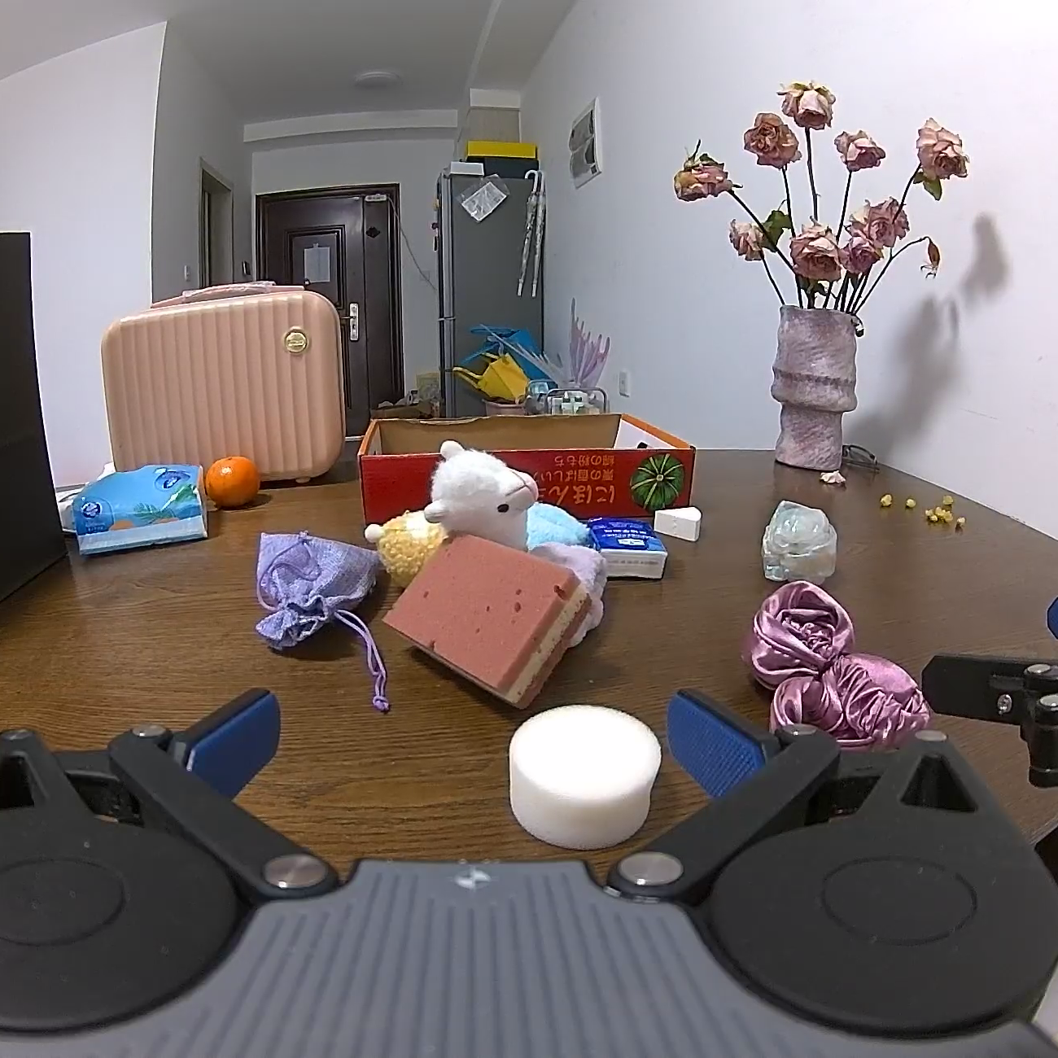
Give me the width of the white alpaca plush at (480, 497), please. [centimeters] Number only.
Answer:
5.8
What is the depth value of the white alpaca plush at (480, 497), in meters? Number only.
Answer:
0.345
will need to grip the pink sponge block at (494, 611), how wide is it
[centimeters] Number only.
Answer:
7.0
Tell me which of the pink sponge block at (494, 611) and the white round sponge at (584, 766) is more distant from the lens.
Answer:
pink sponge block
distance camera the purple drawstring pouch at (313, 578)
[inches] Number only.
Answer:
15.2
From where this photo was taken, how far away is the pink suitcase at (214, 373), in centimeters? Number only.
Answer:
65.3
